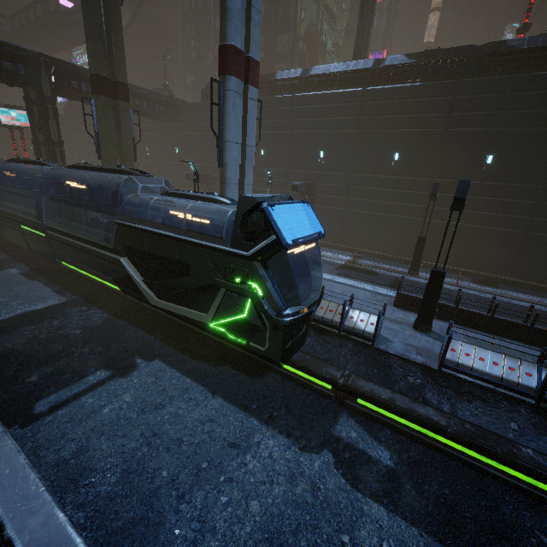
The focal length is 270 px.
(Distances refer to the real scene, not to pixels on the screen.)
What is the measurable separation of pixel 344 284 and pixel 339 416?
816cm

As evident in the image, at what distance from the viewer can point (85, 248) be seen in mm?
12211

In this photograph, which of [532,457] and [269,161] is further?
[269,161]

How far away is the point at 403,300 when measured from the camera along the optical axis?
40.7ft

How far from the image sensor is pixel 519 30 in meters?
23.1

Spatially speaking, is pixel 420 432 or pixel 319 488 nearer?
pixel 319 488

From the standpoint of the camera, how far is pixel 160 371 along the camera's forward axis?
906cm

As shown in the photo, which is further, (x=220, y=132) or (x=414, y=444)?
(x=220, y=132)

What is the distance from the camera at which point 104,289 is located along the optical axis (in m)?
14.6

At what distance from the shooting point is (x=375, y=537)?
206 inches

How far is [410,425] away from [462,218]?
17.0 meters

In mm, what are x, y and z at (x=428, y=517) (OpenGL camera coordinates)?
(3188, -5015, -5621)

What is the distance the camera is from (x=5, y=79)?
18969 mm

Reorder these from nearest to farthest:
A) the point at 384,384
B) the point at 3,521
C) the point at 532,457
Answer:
the point at 3,521 < the point at 532,457 < the point at 384,384

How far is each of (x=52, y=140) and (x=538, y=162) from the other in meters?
33.7

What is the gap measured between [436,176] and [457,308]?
12.4 metres

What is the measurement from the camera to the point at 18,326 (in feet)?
35.7

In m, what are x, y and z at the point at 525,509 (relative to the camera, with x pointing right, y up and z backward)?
(5.42, -5.09, -5.89)

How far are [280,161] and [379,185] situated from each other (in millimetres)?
9409

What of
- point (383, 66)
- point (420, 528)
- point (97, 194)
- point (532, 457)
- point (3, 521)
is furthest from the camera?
point (383, 66)

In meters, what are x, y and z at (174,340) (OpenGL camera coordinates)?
(-3.88, -2.64, -10.74)

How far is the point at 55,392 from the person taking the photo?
26.0 ft

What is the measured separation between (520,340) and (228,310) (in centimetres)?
1107
